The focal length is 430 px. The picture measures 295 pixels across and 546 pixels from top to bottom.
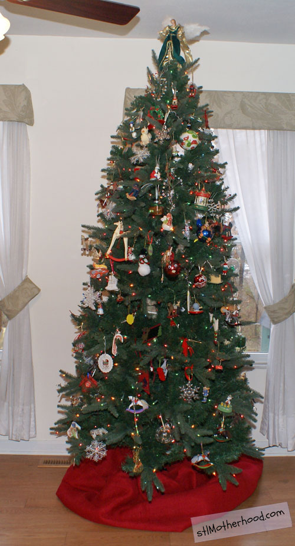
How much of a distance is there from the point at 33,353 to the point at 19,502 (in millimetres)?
959

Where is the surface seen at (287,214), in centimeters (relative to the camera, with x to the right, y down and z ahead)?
(99, -42, 306)

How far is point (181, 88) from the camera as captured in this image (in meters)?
2.36

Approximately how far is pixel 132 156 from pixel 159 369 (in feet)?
3.84

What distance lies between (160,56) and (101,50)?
651 millimetres

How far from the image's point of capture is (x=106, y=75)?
9.86 feet

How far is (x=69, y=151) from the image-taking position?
3.04 meters

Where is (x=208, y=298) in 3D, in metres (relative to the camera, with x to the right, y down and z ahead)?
(0.33, 0.14, 2.33)

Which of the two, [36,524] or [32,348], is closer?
[36,524]

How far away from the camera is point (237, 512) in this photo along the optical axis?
2445 mm

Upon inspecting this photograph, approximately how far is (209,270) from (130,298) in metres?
0.45

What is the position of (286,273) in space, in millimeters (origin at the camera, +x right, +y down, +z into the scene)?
(991, 0, 3088)

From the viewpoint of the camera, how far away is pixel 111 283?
93.1 inches

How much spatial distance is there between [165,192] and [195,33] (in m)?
0.98

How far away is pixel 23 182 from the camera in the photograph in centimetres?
300

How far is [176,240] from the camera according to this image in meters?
2.25

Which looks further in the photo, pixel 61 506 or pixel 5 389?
pixel 5 389

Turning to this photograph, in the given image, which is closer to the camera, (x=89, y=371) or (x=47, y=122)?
(x=89, y=371)

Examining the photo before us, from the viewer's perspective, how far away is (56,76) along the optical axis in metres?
3.00

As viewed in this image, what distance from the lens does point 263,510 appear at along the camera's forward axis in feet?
8.18

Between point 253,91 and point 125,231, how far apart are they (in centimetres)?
152
